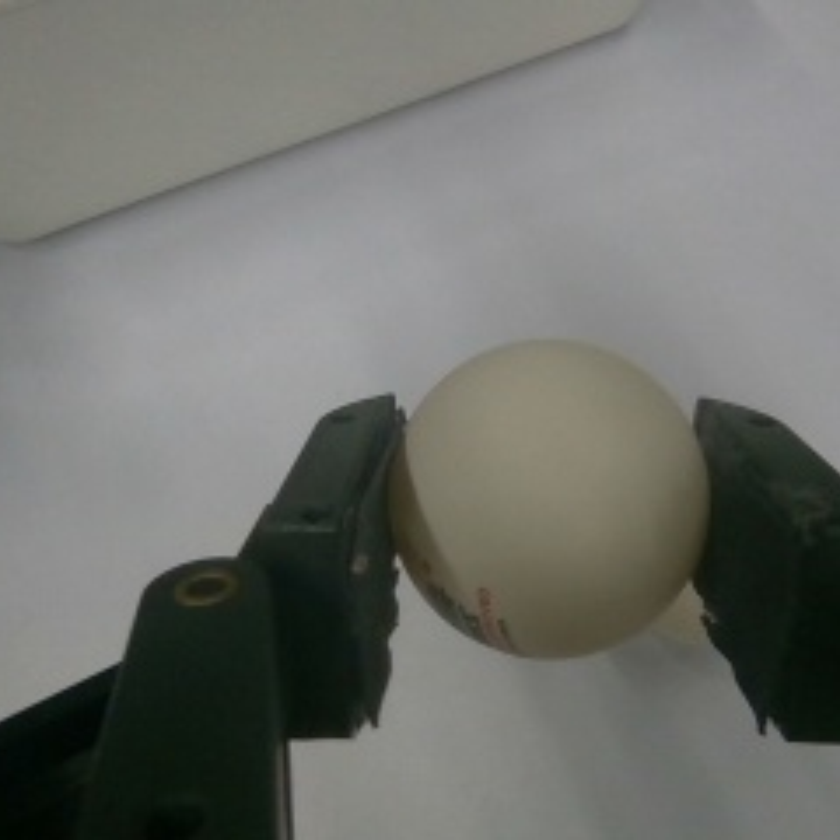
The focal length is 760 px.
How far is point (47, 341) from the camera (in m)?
0.250
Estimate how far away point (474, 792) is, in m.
0.213
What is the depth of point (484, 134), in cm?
28.9
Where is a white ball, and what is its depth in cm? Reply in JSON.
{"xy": [547, 470], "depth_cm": 7.2}
